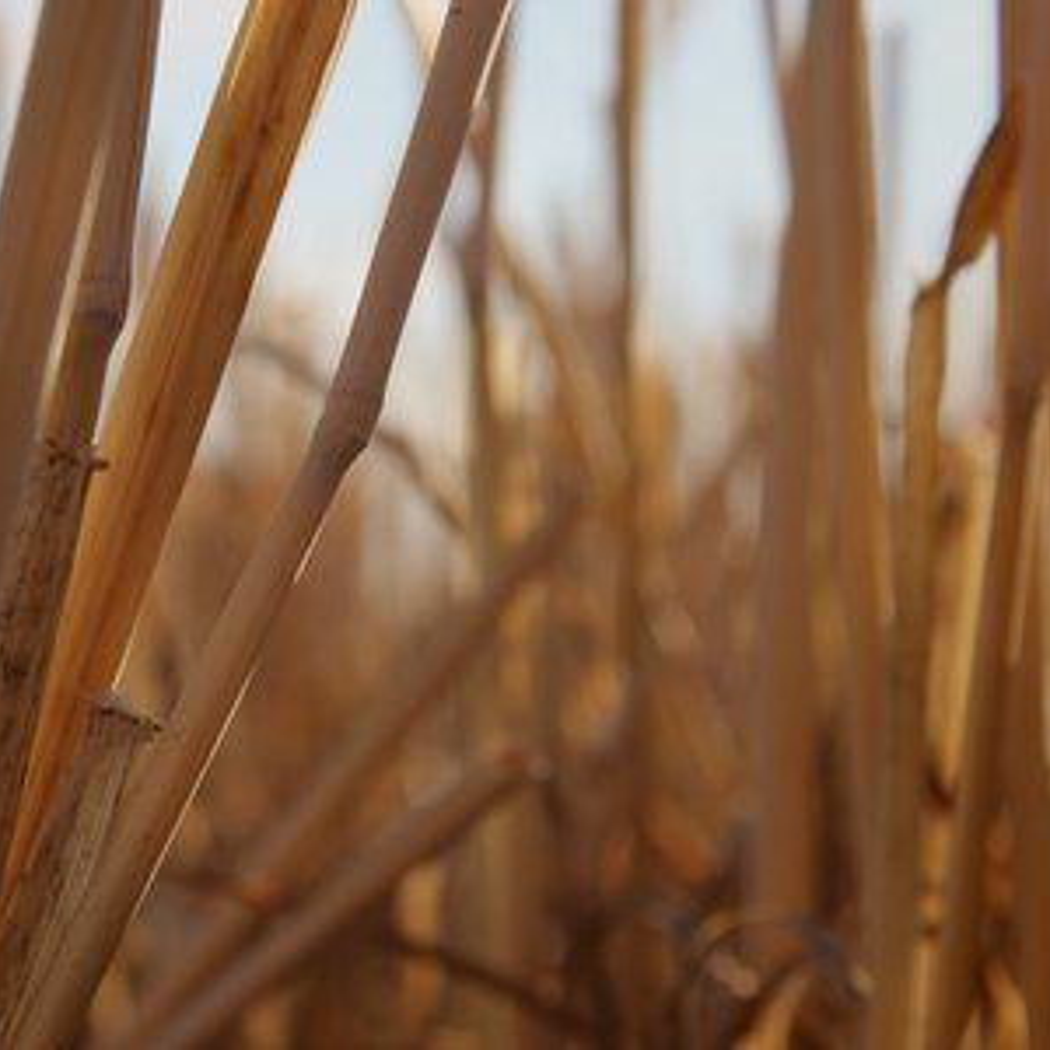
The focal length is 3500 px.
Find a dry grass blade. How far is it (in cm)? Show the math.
Location: (348, 768)
Endpoints: (134, 1023), (575, 512)
Size in pixels = √((575 - 134)² + (1023 - 512)²) = 675 px
Actual size ≈ 10.0 cm
Depth = focal length · actual size / size in pixels = 3500 · 10.0 / 675 = 51.9 cm
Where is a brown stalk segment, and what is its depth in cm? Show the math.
Location: (789, 596)
Endpoints: (782, 911), (789, 106)
Size in pixels = √((789 - 782)² + (911 - 106)²) = 805 px
Actual size ≈ 10.8 cm
Depth = focal length · actual size / size in pixels = 3500 · 10.8 / 805 = 47.0 cm
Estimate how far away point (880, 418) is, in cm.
42.0
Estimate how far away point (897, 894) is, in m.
0.391
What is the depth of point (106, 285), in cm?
31.6
